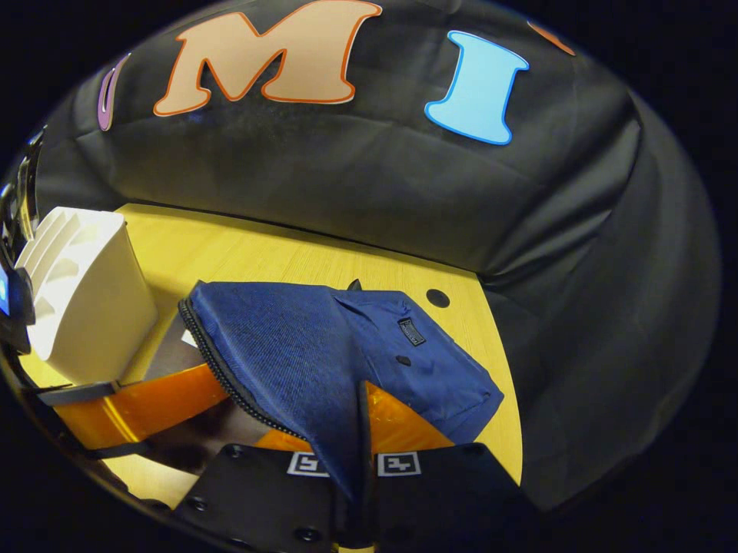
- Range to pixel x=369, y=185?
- 424 millimetres
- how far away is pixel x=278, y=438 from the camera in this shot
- 76 millimetres
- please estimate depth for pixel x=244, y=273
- 403 millimetres
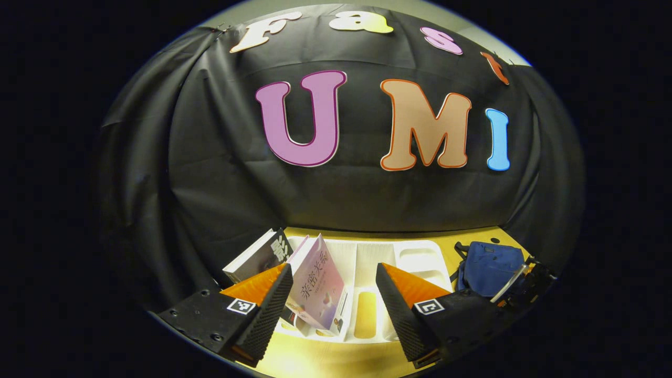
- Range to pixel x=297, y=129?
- 462 millimetres
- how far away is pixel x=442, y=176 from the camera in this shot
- 487 millimetres
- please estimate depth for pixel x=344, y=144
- 466 millimetres
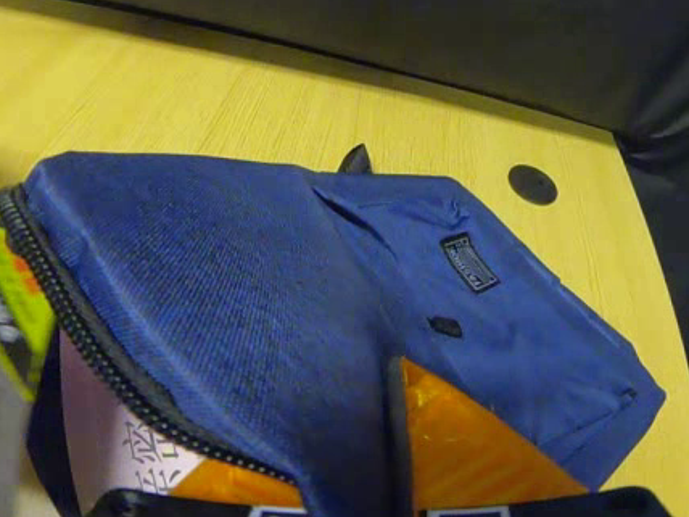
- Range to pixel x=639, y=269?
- 416 millimetres
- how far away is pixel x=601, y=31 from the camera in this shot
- 399 millimetres
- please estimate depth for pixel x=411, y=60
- 475 millimetres
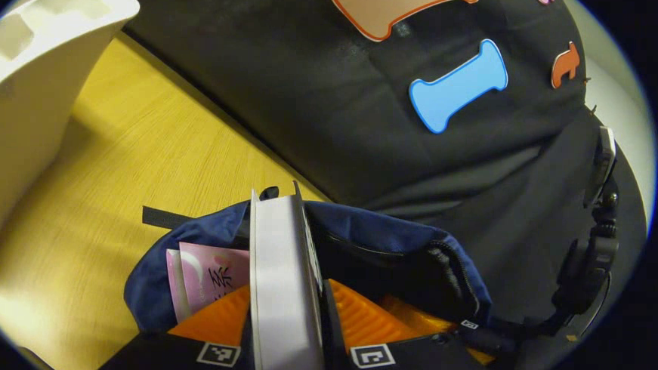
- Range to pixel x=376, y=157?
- 549 millimetres
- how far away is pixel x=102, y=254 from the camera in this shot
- 134 millimetres
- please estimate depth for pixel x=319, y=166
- 561 millimetres
